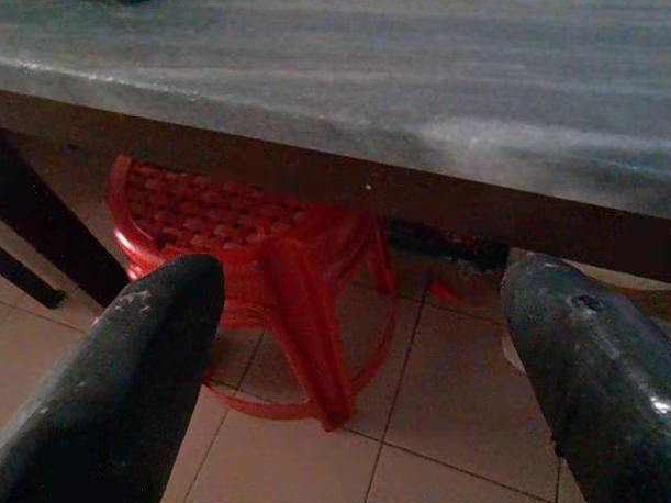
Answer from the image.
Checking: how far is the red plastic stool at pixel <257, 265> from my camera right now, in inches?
16.4
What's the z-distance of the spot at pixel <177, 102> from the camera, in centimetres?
16.0
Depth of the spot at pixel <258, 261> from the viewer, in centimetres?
41.7
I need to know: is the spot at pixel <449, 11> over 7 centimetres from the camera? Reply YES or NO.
YES
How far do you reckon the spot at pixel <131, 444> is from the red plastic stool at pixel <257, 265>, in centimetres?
36.0
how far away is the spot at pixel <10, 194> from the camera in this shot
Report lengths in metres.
0.439
